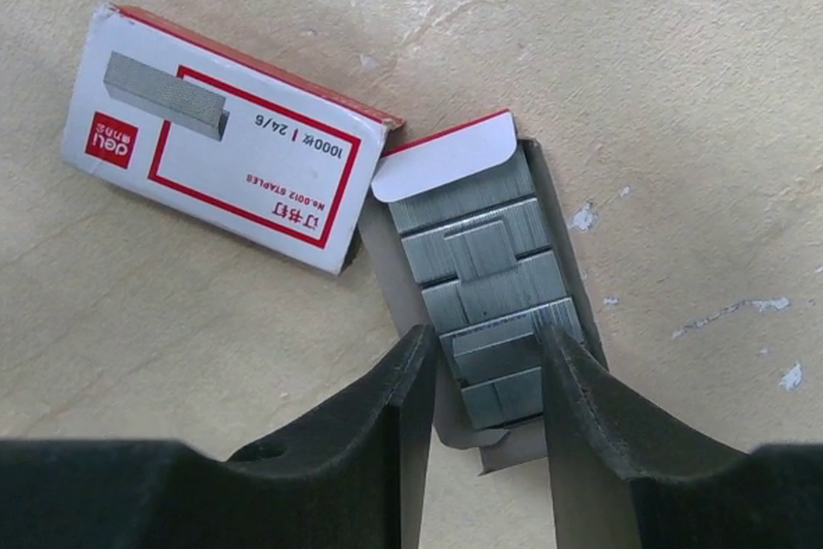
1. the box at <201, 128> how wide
4 centimetres
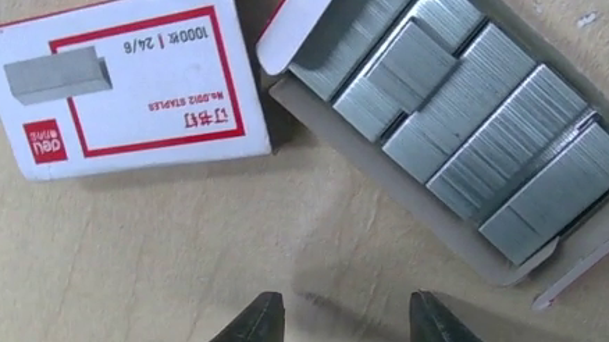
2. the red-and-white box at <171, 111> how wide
4 centimetres
